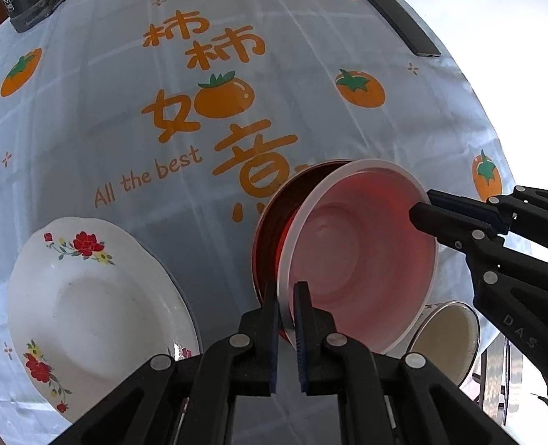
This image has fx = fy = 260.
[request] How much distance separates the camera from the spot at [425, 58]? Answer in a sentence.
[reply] The camera is 283 millimeters from the spot at [425, 58].
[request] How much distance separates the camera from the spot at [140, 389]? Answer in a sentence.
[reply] The camera is 55 millimeters from the spot at [140, 389].
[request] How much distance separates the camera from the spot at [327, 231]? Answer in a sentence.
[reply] The camera is 169 millimeters from the spot at [327, 231].
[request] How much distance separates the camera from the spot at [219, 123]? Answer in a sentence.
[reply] The camera is 212 millimeters from the spot at [219, 123].
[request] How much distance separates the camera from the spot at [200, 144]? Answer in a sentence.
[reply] The camera is 206 millimeters from the spot at [200, 144].
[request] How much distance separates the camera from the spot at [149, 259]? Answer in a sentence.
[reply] The camera is 148 millimeters from the spot at [149, 259].
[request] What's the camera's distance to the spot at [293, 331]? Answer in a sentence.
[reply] The spot at [293, 331] sits about 111 millimeters away.
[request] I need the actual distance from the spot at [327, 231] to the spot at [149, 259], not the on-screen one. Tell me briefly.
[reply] About 118 millimeters, straight-line.
